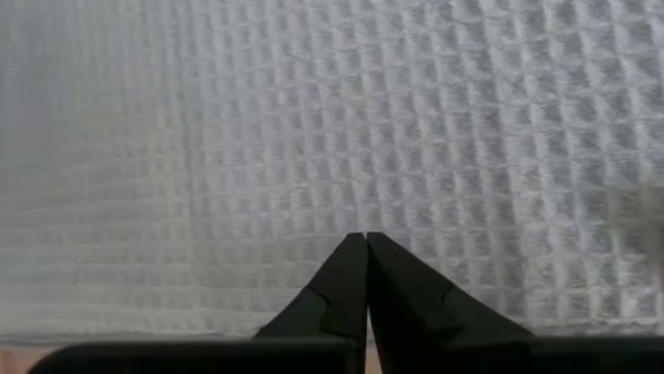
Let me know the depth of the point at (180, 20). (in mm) Somewhere near 151 mm.
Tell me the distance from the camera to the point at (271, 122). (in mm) It's about 138 mm away.
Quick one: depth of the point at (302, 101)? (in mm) 134 mm or so.
